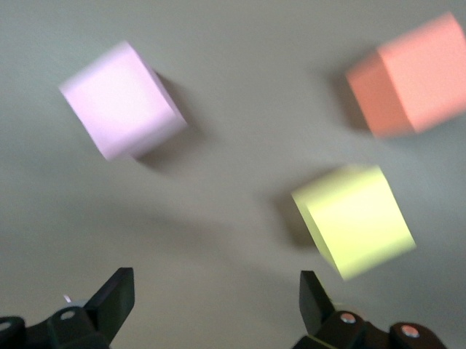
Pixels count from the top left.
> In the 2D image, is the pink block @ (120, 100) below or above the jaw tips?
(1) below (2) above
2
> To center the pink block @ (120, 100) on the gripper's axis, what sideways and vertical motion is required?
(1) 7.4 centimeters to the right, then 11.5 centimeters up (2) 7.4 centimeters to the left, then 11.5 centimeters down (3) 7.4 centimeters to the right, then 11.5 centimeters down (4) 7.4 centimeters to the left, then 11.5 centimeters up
4
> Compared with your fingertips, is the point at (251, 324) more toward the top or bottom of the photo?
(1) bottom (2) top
1
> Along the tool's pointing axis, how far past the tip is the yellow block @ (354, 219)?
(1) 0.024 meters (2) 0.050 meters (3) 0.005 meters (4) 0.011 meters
2
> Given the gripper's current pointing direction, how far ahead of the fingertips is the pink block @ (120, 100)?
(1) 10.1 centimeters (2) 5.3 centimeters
2
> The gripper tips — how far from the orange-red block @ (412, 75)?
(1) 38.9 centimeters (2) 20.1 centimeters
2
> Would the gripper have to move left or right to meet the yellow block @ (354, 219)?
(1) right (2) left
1
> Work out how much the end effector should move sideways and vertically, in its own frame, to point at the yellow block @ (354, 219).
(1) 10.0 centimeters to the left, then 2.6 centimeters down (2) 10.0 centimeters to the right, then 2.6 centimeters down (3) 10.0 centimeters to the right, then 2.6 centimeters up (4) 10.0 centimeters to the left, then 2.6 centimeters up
3
